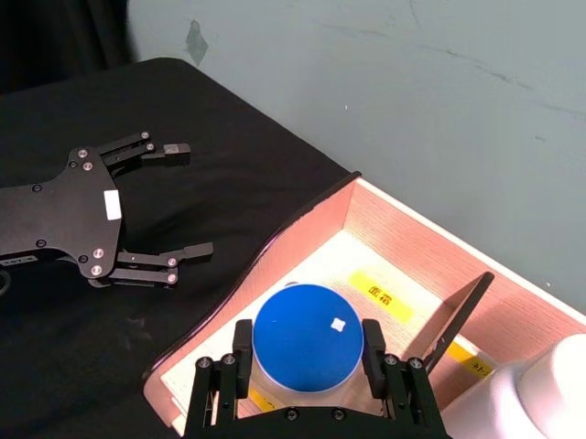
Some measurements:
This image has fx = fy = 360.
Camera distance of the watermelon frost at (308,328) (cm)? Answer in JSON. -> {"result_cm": 16.1}
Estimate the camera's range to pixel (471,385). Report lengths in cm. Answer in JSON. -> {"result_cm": 20.0}
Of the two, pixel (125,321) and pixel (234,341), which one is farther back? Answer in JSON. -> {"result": "pixel (125,321)"}
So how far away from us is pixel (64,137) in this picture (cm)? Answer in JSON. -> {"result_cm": 49.2}
